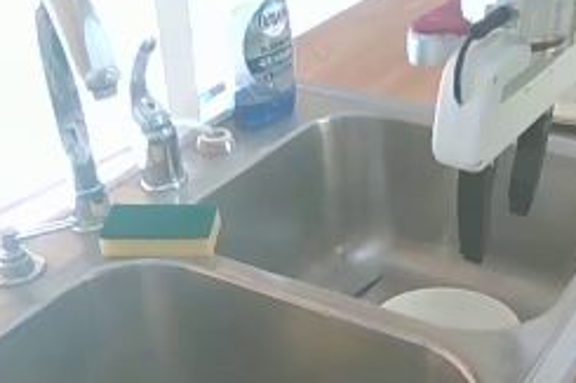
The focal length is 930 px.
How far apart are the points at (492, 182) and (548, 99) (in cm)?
8.6
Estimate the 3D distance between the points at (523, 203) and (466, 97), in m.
0.195
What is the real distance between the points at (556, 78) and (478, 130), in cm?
13.4
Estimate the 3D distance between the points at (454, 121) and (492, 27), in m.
0.065
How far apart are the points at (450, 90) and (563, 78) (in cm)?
15.4
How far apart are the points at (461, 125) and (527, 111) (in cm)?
8.6
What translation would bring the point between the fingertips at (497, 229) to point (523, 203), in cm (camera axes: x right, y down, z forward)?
2.6, -2.3, 2.3
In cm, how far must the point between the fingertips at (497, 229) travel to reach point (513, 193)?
4.3
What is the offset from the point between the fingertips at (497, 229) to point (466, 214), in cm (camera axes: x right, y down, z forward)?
-3.3, -0.8, -5.5
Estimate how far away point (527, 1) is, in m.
0.608
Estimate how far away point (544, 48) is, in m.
0.642
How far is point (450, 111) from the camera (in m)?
0.612
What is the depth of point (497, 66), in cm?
59.9
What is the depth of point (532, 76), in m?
0.667
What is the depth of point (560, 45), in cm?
65.0
